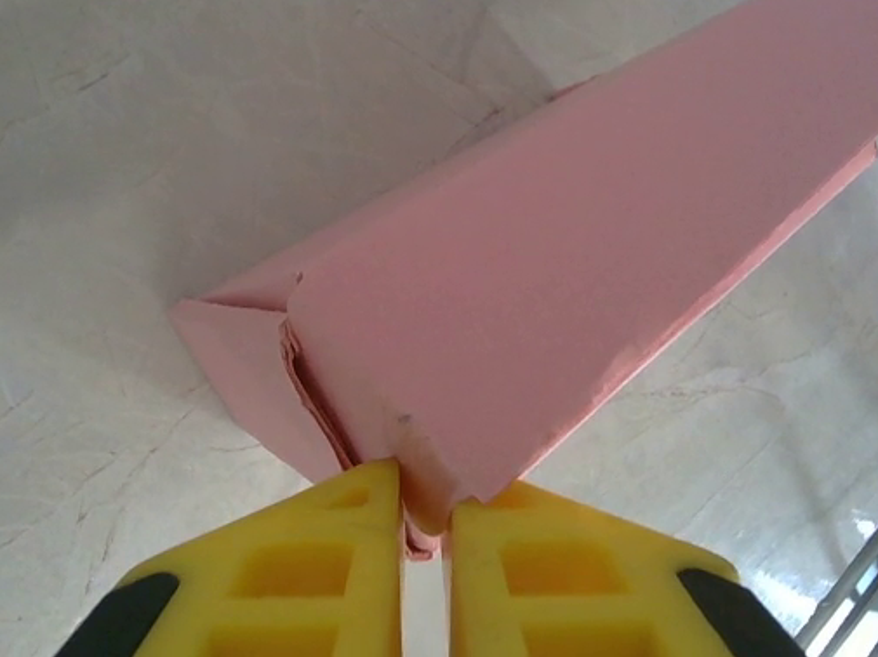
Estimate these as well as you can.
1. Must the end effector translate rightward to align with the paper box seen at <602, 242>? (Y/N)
Y
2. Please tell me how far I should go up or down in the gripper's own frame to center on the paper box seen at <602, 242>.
up by 2.8 centimeters
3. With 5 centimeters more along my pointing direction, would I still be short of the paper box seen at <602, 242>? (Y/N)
N
